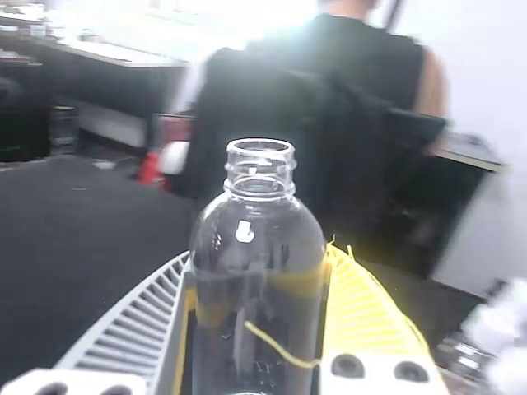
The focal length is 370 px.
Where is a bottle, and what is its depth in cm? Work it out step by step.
Position in the image: (258, 244)
Edge pixels: (191, 267), (322, 267)
Apparent span = 322 − 191 = 131 px
True span ≈ 3.8 cm
Depth = focal length × true span / apparent span = 370 × 3.8 / 131 = 10.7 cm
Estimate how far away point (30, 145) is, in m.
2.125
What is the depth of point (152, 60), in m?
2.468
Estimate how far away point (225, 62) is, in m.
0.645
